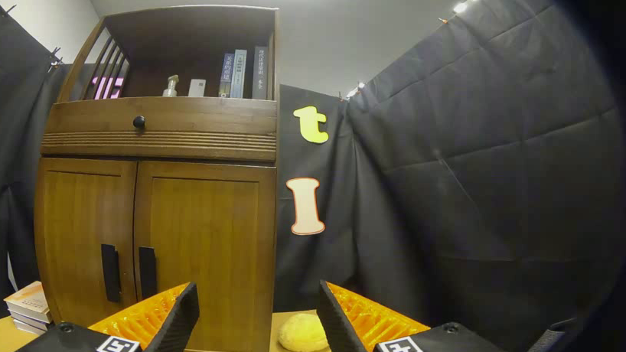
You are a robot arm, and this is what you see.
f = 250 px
> If you measured straight from the spot at 351,337 to the shoe cabinet at 159,238 with a ruler, what would you get? Measure in cm.
44.4 centimetres
> From the camera, how far is the knob at 138,122? Measure in cm.
39.7 centimetres
> distance camera the yellow ball at 303,334
Measure in cm.
59.0 centimetres
> Estimate the distance from the camera to the shoe cabinet at 159,238. Measure in cm.
39.4 centimetres
> Along the viewing direction, how far away is the spot at 260,315? Measure in cm.
43.8 centimetres
> Calculate the distance from the yellow ball at 303,334 to the knob at 138,122. Measure in cm.
76.6 centimetres
> Give an estimate of the distance between the spot at 260,315 and the spot at 168,122. Measure in cm.
51.3 centimetres
> Range to the spot at 141,234? Measure in cm.
38.2 centimetres
